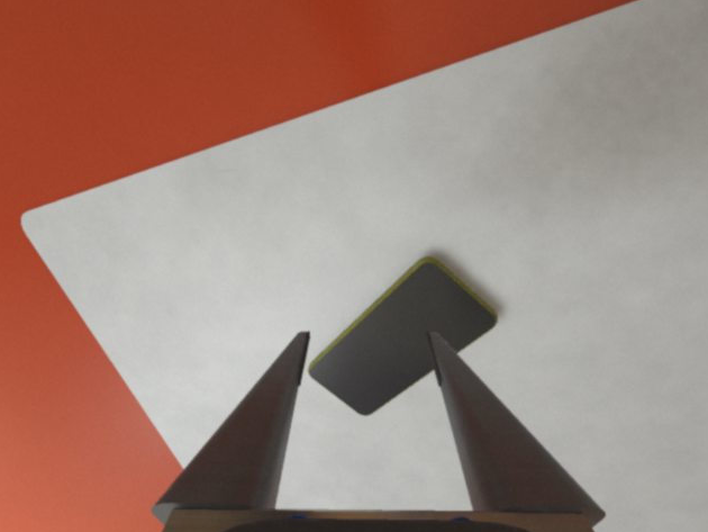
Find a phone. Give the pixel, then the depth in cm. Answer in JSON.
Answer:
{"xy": [397, 336], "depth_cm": 21.4}

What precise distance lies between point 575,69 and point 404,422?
0.942 feet

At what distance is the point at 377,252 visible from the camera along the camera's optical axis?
0.20 metres

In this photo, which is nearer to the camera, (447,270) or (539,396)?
(447,270)

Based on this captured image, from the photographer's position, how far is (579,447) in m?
0.23

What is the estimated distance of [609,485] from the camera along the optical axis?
24.1cm

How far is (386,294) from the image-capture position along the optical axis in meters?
0.20

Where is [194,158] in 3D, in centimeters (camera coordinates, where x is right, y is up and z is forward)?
(-11.6, 7.9, 19.8)

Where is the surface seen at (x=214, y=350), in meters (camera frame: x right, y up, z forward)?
(-0.137, -0.083, 0.267)

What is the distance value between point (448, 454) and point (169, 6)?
0.41 metres

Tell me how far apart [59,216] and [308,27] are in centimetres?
26.5

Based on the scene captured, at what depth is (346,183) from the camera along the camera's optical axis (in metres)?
0.19

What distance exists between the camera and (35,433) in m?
0.39

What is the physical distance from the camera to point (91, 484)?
1.386 ft

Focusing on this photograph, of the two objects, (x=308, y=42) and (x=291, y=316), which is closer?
(x=308, y=42)

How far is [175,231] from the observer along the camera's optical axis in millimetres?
224

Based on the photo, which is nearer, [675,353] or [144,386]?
[675,353]

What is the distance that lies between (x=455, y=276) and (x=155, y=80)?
0.25m
